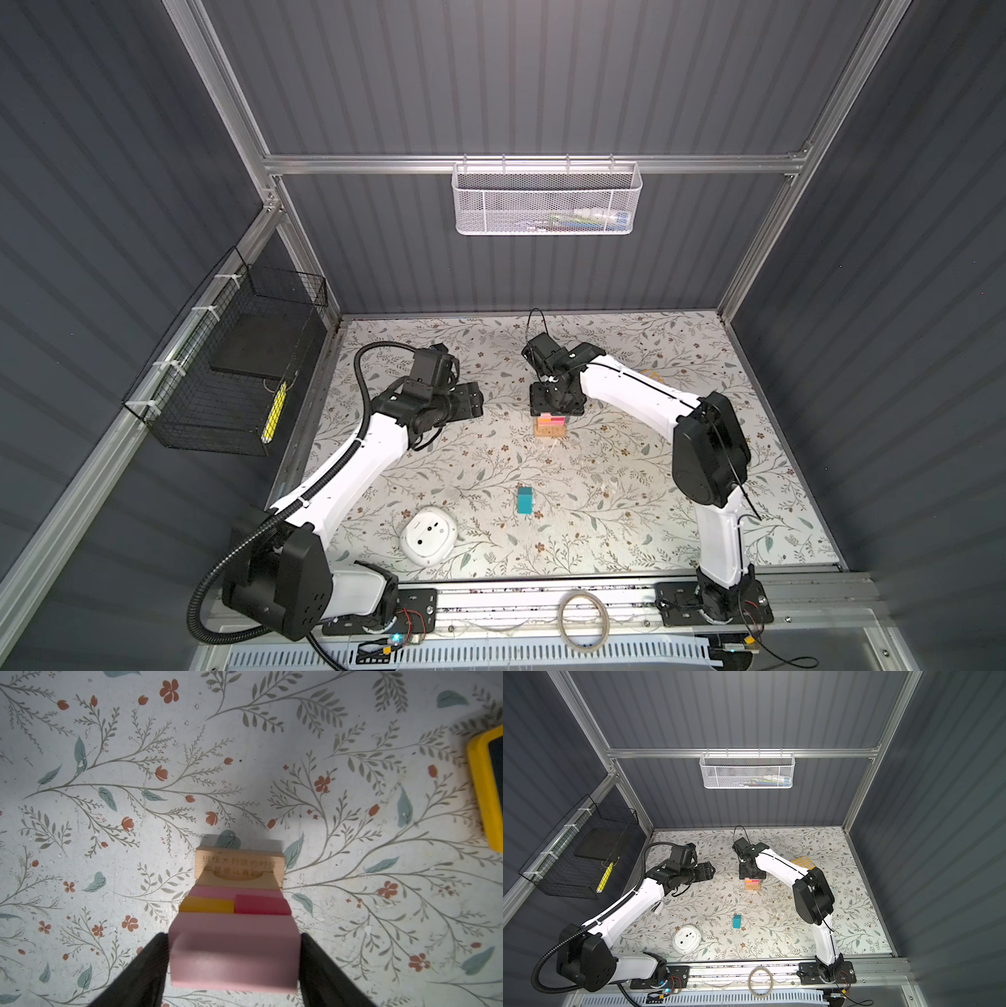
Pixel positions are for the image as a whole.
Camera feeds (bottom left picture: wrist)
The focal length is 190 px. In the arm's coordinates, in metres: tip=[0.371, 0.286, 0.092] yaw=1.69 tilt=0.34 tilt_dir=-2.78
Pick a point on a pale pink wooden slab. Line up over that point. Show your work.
Pale pink wooden slab: at (234, 951)
Where the gripper would land: (231, 943)
Gap right in the picture ≈ 0.002 m
Gap up in the picture ≈ 0.004 m
Picture right, in the arm's axes = (cos(yaw), sin(yaw)) = (cos(1.69), sin(1.69)) = (-0.119, 0.993)
Picture up, in the arm's axes = (-sin(yaw), cos(yaw)) = (-0.993, -0.119)
Move = gap right * picture right + gap up * picture up = 0.002 * (-0.119, 0.993) + 0.004 * (-0.993, -0.119) = (-0.004, 0.002) m
Target = tip + move = (0.371, 0.286) + (-0.004, 0.002) = (0.367, 0.288) m
Length of the move = sqrt((-0.004)^2 + 0.002^2) = 0.004 m
Lined up before moving (within 0.02 m)? 0.004 < 0.02, so yes
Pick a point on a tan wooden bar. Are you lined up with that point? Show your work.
Tan wooden bar: at (238, 860)
Where the gripper would land: (231, 943)
Gap right in the picture ≈ 0.001 m
Gap up in the picture ≈ 0.022 m
Picture right, in the arm's axes = (cos(yaw), sin(yaw)) = (cos(1.69), sin(1.69)) = (-0.119, 0.993)
Picture up, in the arm's axes = (-sin(yaw), cos(yaw)) = (-0.993, -0.119)
Move = gap right * picture right + gap up * picture up = 0.001 * (-0.119, 0.993) + 0.022 * (-0.993, -0.119) = (-0.022, -0.002) m
Target = tip + move = (0.371, 0.286) + (-0.022, -0.002) = (0.349, 0.284) m
Length of the move = sqrt((-0.022)^2 + (-0.002)^2) = 0.022 m
Lined up (within 0.02 m)? 0.022 >= 0.02, so no
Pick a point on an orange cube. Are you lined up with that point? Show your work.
Orange cube: at (206, 905)
Where the gripper would land: (231, 943)
Gap right in the picture ≈ -0.015 m
Gap up in the picture ≈ 0.013 m
Picture right, in the arm's axes = (cos(yaw), sin(yaw)) = (cos(1.69), sin(1.69)) = (-0.119, 0.993)
Picture up, in the arm's axes = (-sin(yaw), cos(yaw)) = (-0.993, -0.119)
Move = gap right * picture right + gap up * picture up = -0.015 * (-0.119, 0.993) + 0.013 * (-0.993, -0.119) = (-0.011, -0.016) m
Target = tip + move = (0.371, 0.286) + (-0.011, -0.016) = (0.360, 0.270) m
Length of the move = sqrt((-0.011)^2 + (-0.016)^2) = 0.019 m
Lined up (within 0.02 m)? 0.019 < 0.02, so yes
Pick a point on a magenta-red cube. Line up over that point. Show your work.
Magenta-red cube: at (262, 904)
Where the gripper would land: (231, 943)
Gap right in the picture ≈ 0.016 m
Gap up in the picture ≈ 0.014 m
Picture right, in the arm's axes = (cos(yaw), sin(yaw)) = (cos(1.69), sin(1.69)) = (-0.119, 0.993)
Picture up, in the arm's axes = (-sin(yaw), cos(yaw)) = (-0.993, -0.119)
Move = gap right * picture right + gap up * picture up = 0.016 * (-0.119, 0.993) + 0.014 * (-0.993, -0.119) = (-0.016, 0.014) m
Target = tip + move = (0.371, 0.286) + (-0.016, 0.014) = (0.355, 0.300) m
Length of the move = sqrt((-0.016)^2 + 0.014^2) = 0.021 m
Lined up before moving (within 0.02 m)? 0.021 >= 0.02, so no
